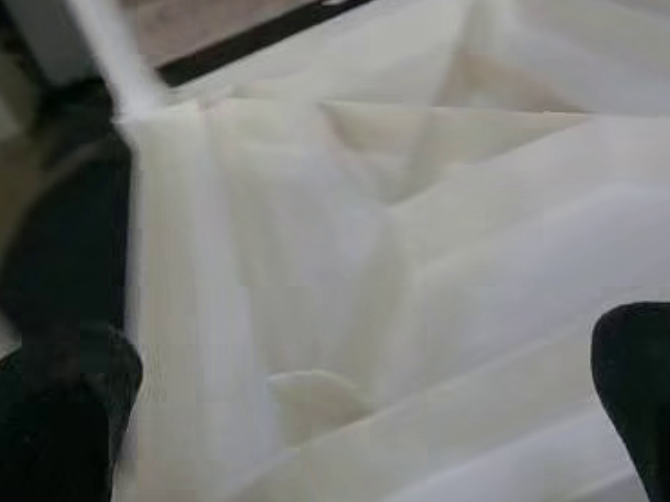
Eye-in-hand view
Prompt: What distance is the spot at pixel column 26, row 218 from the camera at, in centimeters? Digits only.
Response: 51.9

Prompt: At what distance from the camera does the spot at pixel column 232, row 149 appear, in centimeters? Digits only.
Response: 44.1

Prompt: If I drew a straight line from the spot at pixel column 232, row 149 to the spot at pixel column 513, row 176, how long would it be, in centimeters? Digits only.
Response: 19.9

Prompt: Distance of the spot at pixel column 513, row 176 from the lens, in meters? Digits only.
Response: 0.293

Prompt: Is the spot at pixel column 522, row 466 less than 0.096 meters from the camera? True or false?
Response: false

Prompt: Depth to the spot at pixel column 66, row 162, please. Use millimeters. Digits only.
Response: 599

